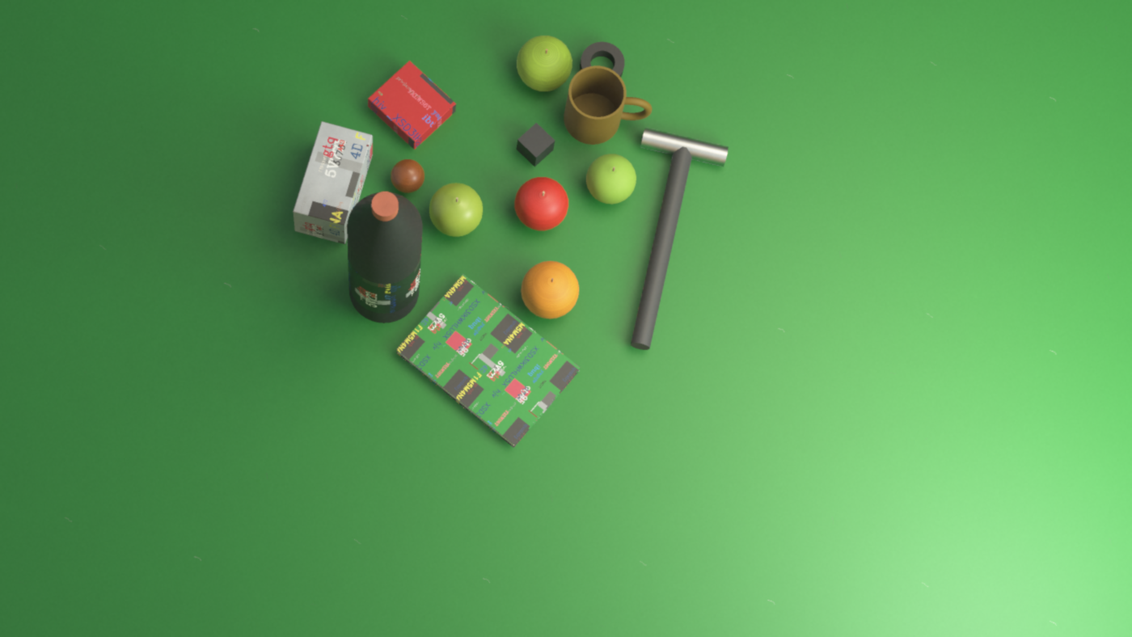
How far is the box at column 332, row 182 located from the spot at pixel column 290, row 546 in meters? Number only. 0.45
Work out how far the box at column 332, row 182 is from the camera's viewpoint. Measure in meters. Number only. 3.00
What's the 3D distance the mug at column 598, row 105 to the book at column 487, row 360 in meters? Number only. 0.38
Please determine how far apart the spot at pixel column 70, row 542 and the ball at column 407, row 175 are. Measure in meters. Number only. 0.61
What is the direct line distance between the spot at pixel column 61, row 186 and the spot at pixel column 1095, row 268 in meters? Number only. 1.32
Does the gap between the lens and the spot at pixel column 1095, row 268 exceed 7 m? no
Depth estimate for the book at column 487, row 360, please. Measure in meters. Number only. 3.00
